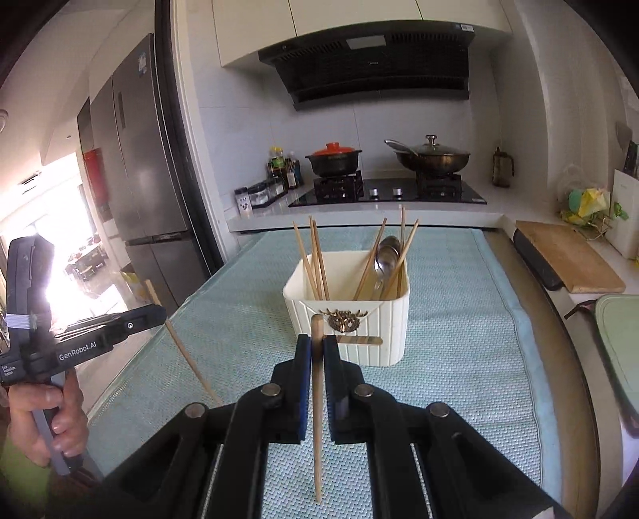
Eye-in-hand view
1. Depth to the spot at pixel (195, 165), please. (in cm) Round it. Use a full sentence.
The spot at pixel (195, 165) is at a depth of 77 centimeters.
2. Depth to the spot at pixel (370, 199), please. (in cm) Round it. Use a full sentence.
From where the picture was taken, the spot at pixel (370, 199) is about 83 centimeters away.
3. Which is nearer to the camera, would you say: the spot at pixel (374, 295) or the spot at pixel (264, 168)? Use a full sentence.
From the camera's viewpoint, the closer of the spot at pixel (374, 295) and the spot at pixel (264, 168) is the spot at pixel (374, 295).
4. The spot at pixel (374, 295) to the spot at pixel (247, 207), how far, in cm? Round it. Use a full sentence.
The direct distance between the spot at pixel (374, 295) and the spot at pixel (247, 207) works out to 78 centimeters.
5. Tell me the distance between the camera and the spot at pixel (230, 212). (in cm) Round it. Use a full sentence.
The distance from the camera to the spot at pixel (230, 212) comes out to 96 centimeters.
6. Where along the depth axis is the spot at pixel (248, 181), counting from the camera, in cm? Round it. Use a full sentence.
Measured from the camera, the spot at pixel (248, 181) is 107 centimeters away.
